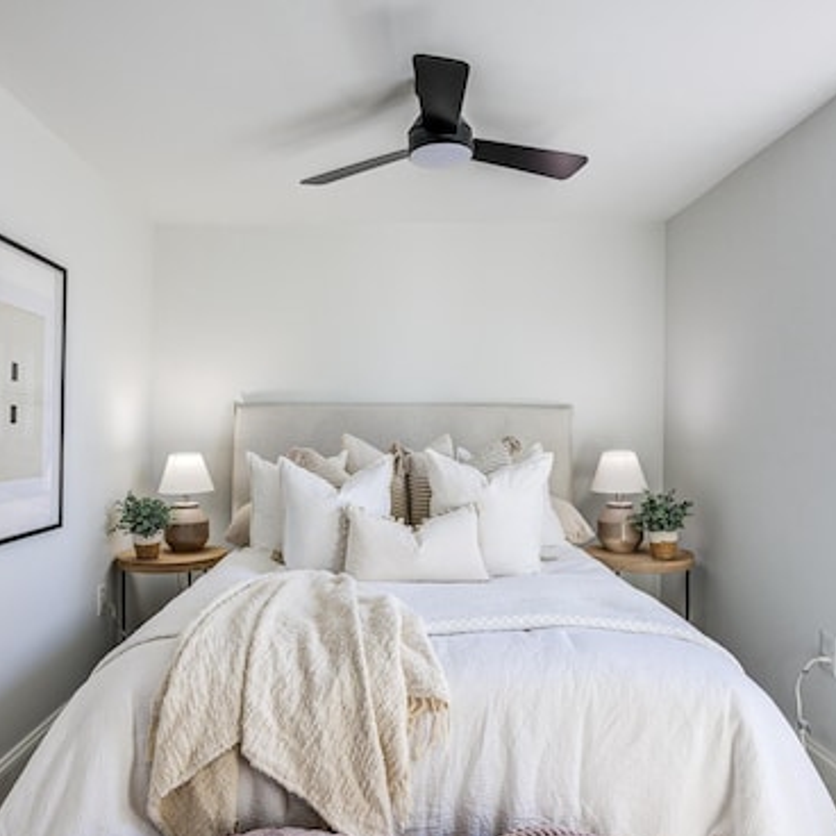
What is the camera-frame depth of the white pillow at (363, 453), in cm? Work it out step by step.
Edge pixels: (344, 452), (391, 452)
Real span across the view ≈ 23.5 cm
Apparent span = 391 - 344 = 47 px
Focal length ≈ 650 px
Depth = focal length · real span / apparent span = 650 · 23.5 / 47 = 325.0 cm
